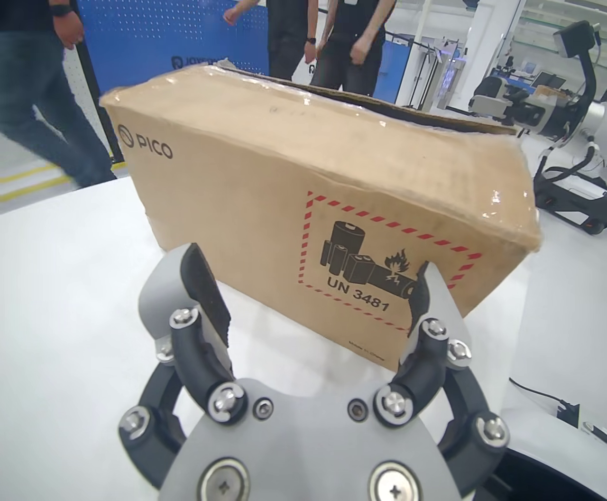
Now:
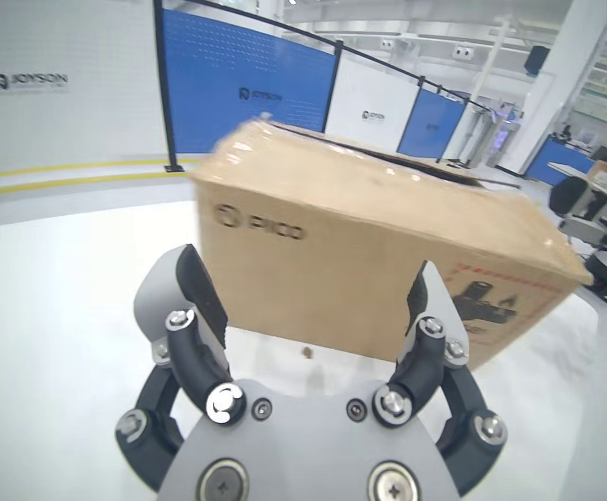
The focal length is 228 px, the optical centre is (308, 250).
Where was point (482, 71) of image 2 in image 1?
[422, 10]
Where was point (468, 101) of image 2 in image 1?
[413, 43]
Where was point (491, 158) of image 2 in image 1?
[441, 100]
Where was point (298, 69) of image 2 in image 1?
[231, 27]
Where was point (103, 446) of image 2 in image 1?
[140, 364]
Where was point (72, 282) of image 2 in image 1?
[64, 255]
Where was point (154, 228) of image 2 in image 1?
[127, 200]
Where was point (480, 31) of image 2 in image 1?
out of view
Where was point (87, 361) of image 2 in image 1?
[104, 310]
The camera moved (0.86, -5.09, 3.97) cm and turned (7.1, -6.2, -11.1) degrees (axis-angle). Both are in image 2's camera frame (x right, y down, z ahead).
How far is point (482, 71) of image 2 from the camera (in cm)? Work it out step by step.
Match in image 1: (422, 10)
Lens distortion: too large to triangulate
Depth by eye ≈ 497.4 cm
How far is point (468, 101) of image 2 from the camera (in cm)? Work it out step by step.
Match in image 1: (413, 43)
Lens distortion: too large to triangulate
Depth by eye ≈ 351.7 cm
